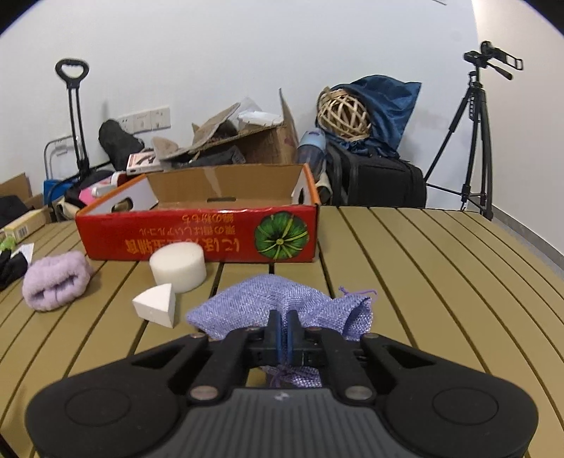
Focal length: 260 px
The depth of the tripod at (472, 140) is 0.69 m.
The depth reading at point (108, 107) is 0.82 m.
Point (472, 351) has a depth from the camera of 0.17 m.
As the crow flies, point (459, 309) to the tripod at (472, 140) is 0.82 m.
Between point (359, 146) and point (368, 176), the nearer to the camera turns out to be point (368, 176).
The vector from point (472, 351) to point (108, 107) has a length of 1.34 m.
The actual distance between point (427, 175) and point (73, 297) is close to 1.07 m.
